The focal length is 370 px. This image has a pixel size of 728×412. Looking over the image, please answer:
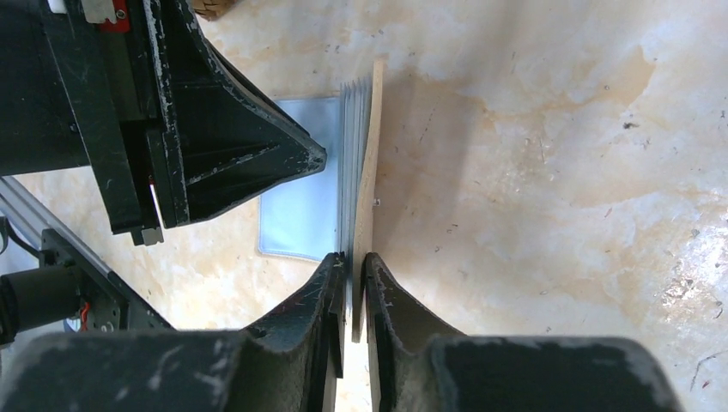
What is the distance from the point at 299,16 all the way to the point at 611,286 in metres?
0.21

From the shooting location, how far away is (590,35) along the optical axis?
14.3 centimetres

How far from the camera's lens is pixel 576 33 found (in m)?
0.14

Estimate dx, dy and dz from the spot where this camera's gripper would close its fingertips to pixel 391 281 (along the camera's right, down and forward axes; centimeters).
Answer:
(1.2, 0.1, -4.1)

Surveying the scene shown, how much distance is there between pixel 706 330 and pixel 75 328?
586 mm

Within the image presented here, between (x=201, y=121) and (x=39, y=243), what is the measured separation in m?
0.52

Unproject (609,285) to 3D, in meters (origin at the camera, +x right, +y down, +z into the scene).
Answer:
(0.100, 0.031, 0.150)

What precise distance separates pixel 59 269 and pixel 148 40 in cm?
42.3

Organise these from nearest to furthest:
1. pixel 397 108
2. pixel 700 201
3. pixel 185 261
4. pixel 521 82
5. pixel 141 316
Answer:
pixel 700 201
pixel 521 82
pixel 397 108
pixel 185 261
pixel 141 316

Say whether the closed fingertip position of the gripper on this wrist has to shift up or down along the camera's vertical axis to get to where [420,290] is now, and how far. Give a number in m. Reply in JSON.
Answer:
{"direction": "down", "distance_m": 0.023}

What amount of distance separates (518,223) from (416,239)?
0.05 meters

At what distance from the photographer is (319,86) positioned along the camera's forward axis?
0.708 ft

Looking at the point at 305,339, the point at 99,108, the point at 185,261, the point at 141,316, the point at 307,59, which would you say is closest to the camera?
the point at 305,339

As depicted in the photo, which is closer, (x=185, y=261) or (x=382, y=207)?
(x=382, y=207)

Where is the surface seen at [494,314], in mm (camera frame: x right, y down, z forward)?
(62, 51, 177)

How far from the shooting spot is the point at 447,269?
187 millimetres

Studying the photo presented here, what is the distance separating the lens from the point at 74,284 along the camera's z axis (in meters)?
0.41

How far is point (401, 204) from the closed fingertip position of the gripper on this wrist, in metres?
0.06

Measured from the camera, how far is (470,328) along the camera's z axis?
185mm

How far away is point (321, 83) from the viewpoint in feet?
0.71

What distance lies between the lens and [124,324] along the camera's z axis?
383 mm

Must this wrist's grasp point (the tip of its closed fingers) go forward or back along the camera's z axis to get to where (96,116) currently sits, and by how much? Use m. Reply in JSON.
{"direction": "back", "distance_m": 0.042}

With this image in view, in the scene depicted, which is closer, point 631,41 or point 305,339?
point 305,339

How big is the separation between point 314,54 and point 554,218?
155mm

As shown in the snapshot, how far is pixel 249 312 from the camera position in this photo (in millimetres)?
278

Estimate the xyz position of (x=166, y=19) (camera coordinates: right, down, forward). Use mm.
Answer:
(-61, -58, 113)

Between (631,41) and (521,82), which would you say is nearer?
(631,41)
